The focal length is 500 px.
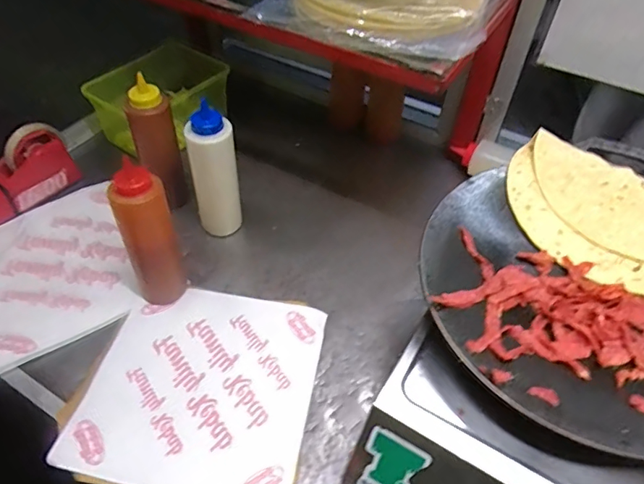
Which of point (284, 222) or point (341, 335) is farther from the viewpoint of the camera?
point (284, 222)

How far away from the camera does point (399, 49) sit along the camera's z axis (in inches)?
20.86

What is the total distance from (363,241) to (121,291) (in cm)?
34.9

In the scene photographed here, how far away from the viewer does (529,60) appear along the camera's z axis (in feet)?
2.43

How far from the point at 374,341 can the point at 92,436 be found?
1.107 feet

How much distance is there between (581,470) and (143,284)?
0.52 m

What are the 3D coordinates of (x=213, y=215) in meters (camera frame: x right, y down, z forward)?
(-0.156, -0.038, 0.717)

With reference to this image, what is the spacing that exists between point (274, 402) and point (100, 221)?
1.348 ft

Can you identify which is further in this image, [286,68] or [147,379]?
[286,68]

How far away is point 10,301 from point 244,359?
32.9cm

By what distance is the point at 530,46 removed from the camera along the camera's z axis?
2.373ft

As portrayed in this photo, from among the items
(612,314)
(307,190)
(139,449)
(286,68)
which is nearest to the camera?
(612,314)

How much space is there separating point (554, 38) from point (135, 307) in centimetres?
67.8

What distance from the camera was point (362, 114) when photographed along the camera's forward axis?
923 millimetres

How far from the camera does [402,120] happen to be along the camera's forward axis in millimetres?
899

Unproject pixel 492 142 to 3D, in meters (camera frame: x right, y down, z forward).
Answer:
(0.280, -0.163, 0.836)

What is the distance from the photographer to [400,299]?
2.171 feet

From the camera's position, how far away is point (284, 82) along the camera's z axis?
1006 mm

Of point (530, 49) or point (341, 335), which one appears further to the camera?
point (530, 49)

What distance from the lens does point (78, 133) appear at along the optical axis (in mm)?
893

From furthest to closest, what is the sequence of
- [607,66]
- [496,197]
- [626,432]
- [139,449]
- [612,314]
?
[607,66], [496,197], [139,449], [612,314], [626,432]

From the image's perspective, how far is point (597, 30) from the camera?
0.69 m

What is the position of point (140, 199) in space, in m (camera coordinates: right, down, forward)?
(-0.201, -0.046, 0.546)
